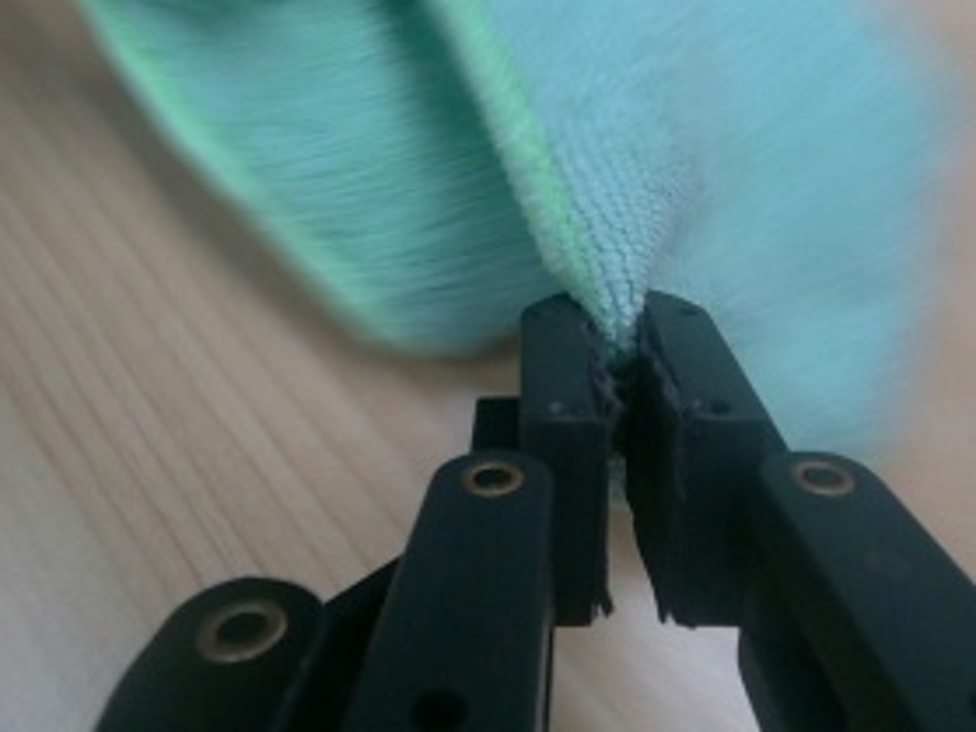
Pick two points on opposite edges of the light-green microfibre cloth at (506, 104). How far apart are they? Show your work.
Actual span ≈ 19.7 cm
Edge pixels: (83, 1), (936, 210)
Span in pixels = √((936 − 83)² + (210 − 1)²) = 878 px
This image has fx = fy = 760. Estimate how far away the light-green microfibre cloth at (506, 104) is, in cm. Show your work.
Distance from the camera = focal length × actual span / span in pixels = 760 × 19.7 / 878 = 17.1 cm
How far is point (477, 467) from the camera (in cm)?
7.3
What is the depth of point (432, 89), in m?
0.16
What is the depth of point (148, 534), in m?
0.14
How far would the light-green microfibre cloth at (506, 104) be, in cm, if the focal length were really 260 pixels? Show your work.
Distance from the camera = focal length × actual span / span in pixels = 260 × 19.7 / 878 = 5.8 cm
